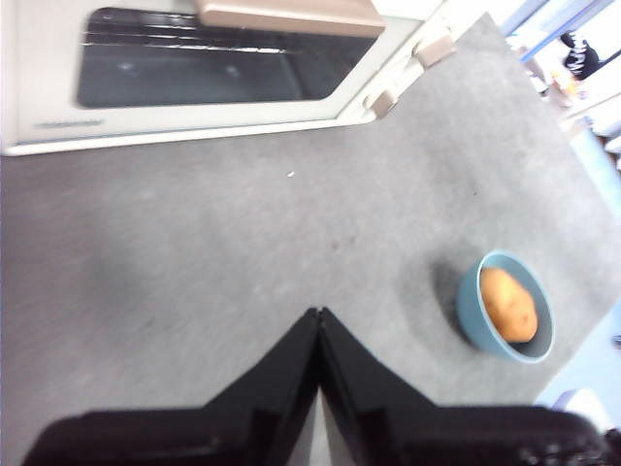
Prompt: Suppose someone pokes the oven at [195, 108] so it slides left in the picture; does it go away from the centre or toward the centre of the frame?
Response: away from the centre

Prompt: If the image were spun a whole turn in its own plane, would the potato at [509, 304] lie to the right or left of the oven at [195, 108]?
Response: right

Prompt: If y coordinates were measured upward from the bottom edge of the photo, which of the oven at [195, 108] or the potato at [509, 304] would have the larger y?
Response: the oven

Prompt: Of the two sideways gaps around the potato at [509, 304], is the gap to the left border the larger one?
Response: yes

